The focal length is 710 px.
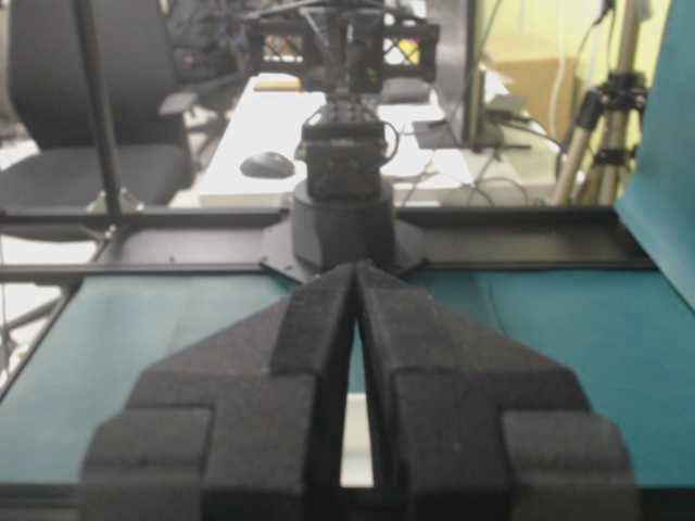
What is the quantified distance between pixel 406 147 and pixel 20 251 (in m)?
0.689

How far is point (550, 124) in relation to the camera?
2.717 metres

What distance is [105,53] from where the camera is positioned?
1.844 meters

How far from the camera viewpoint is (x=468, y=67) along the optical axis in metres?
1.097

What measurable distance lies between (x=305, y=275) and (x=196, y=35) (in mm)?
2444

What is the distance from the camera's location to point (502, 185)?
1134 mm

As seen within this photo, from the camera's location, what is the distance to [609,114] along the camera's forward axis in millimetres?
1020

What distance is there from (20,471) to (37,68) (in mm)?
1584

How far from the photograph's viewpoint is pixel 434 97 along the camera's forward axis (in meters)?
1.580

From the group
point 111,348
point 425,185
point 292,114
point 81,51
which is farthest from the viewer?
point 292,114

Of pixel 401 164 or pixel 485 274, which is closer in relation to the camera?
pixel 485 274

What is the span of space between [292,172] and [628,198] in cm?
55.3

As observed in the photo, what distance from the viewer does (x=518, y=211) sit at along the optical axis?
91.3cm

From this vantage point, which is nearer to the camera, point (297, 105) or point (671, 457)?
point (671, 457)

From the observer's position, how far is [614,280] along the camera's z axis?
2.603 ft

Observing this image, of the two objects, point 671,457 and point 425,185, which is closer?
point 671,457

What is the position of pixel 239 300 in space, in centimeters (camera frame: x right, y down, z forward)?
(-11.2, 3.2, 76.1)

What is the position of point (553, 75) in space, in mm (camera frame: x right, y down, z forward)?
(789, -733, 2649)

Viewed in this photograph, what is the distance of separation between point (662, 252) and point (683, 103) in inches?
6.39

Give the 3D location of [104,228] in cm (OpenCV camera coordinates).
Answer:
(-31.7, -5.6, 93.8)

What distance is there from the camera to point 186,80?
295.2 centimetres

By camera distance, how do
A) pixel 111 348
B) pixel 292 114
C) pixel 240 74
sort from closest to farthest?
pixel 111 348
pixel 292 114
pixel 240 74

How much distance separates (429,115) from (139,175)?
76.6cm
